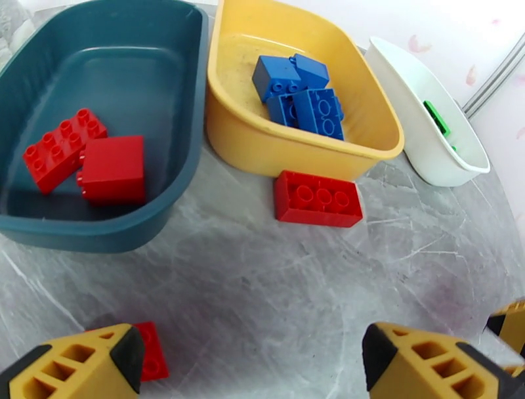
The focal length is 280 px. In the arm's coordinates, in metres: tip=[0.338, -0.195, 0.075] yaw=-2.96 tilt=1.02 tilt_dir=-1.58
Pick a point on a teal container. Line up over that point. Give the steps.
Teal container: pixel (126, 60)
Going straight down, the gripper lands at: (222, 342)
Gap right in the image ≈ -0.119 m
Gap up in the image ≈ 0.239 m
Image right, in the arm's axes = (cos(yaw), sin(yaw)) = (cos(-2.96), sin(-2.96)) = (-0.984, -0.181)
Image up, in the arm's axes = (-sin(yaw), cos(yaw)) = (0.181, -0.984)
Move = gap right * image right + gap up * image up = -0.119 * (-0.984, -0.181) + 0.239 * (0.181, -0.984) = (0.160, -0.214) m
Goal = tip + move = (0.338, -0.195) + (0.160, -0.214) = (0.498, -0.409) m
Distance to move = sqrt(0.160^2 + (-0.214)^2) = 0.267 m
Lined up before moving (within 0.02 m)? 0.267 >= 0.02, so no
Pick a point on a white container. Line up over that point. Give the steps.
White container: pixel (456, 164)
Going straight down, the gripper lands at: (222, 342)
Gap right in the image ≈ 0.233 m
Gap up in the image ≈ 0.152 m
Image right, in the arm's axes = (cos(yaw), sin(yaw)) = (cos(-2.96), sin(-2.96)) = (-0.984, -0.181)
Image up, in the arm's axes = (-sin(yaw), cos(yaw)) = (0.181, -0.984)
Move = gap right * image right + gap up * image up = 0.233 * (-0.984, -0.181) + 0.152 * (0.181, -0.984) = (-0.202, -0.192) m
Goal = tip + move = (0.338, -0.195) + (-0.202, -0.192) = (0.136, -0.387) m
Distance to move = sqrt((-0.202)^2 + (-0.192)^2) = 0.279 m
Lined up before moving (within 0.02 m)? 0.279 >= 0.02, so no
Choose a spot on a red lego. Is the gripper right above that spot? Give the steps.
Red lego: pixel (307, 198)
Going straight down, the gripper lands at: (222, 342)
Gap right in the image ≈ 0.054 m
Gap up in the image ≈ 0.098 m
Image right, in the arm's axes = (cos(yaw), sin(yaw)) = (cos(-2.96), sin(-2.96)) = (-0.984, -0.181)
Image up, in the arm's axes = (-sin(yaw), cos(yaw)) = (0.181, -0.984)
Move = gap right * image right + gap up * image up = 0.054 * (-0.984, -0.181) + 0.098 * (0.181, -0.984) = (-0.035, -0.106) m
Goal = tip + move = (0.338, -0.195) + (-0.035, -0.106) = (0.303, -0.301) m
Distance to move = sqrt((-0.035)^2 + (-0.106)^2) = 0.112 m
Lined up (within 0.02 m)? 0.112 >= 0.02, so no
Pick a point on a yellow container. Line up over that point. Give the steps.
Yellow container: pixel (254, 28)
Going straight down, the gripper lands at: (222, 342)
Gap right in the image ≈ 0.011 m
Gap up in the image ≈ 0.330 m
Image right, in the arm's axes = (cos(yaw), sin(yaw)) = (cos(-2.96), sin(-2.96)) = (-0.984, -0.181)
Image up, in the arm's axes = (-sin(yaw), cos(yaw)) = (0.181, -0.984)
Move = gap right * image right + gap up * image up = 0.011 * (-0.984, -0.181) + 0.330 * (0.181, -0.984) = (0.049, -0.327) m
Goal = tip + move = (0.338, -0.195) + (0.049, -0.327) = (0.387, -0.522) m
Distance to move = sqrt(0.049^2 + (-0.327)^2) = 0.331 m
Lined up before moving (within 0.02 m)? 0.331 >= 0.02, so no
